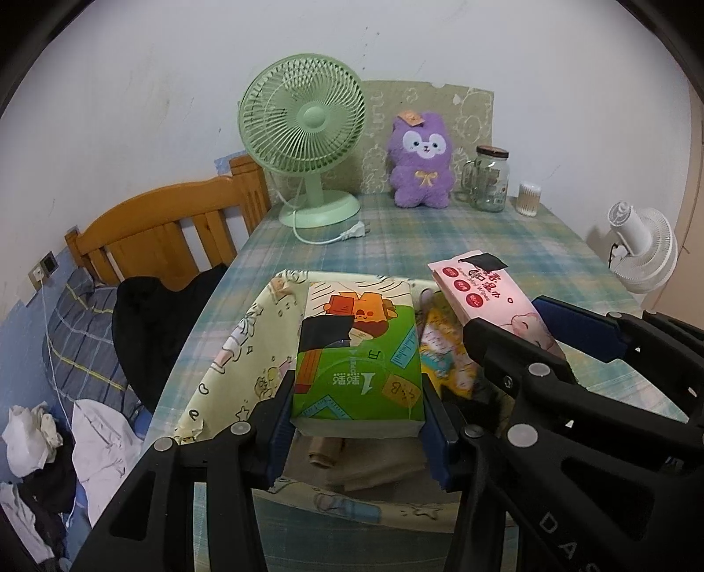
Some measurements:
If the green fan seen at (302, 114) and the purple plush bear seen at (421, 149) swapped places, would the green fan seen at (302, 114) end up farther right in the picture? Answer: yes
If the camera may only move in a straight line, which of the green fan seen at (302, 114) or the purple plush bear seen at (421, 149) is the longer trip to bump? Answer: the purple plush bear
Reading the scene right to left like a line of text, which comes first, the purple plush bear seen at (421, 149) or the green fan seen at (302, 114)? Answer: the purple plush bear
